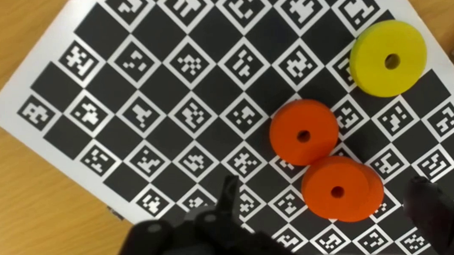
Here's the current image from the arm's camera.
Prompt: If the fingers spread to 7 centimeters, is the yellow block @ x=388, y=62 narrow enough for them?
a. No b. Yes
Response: b. Yes

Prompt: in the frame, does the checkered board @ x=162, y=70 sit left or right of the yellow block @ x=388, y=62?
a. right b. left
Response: b. left

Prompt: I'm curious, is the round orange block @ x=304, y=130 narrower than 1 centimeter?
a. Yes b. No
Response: b. No

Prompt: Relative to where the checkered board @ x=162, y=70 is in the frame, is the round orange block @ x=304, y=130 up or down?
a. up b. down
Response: b. down

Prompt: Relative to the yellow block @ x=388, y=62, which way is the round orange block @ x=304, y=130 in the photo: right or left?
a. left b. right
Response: a. left

